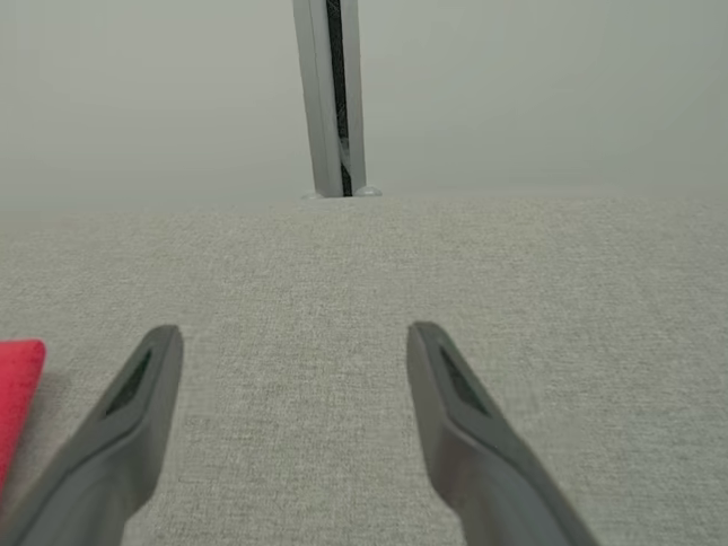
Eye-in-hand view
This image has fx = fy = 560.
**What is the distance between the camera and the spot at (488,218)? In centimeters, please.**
Approximately 36.8 cm.

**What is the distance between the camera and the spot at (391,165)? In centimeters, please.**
Approximately 69.4 cm.

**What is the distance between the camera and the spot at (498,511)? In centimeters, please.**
Approximately 7.3 cm.

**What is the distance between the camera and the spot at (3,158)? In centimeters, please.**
Approximately 67.7 cm.

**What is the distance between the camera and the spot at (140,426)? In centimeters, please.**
Approximately 7.9 cm.

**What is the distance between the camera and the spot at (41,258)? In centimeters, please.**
Approximately 34.4 cm.

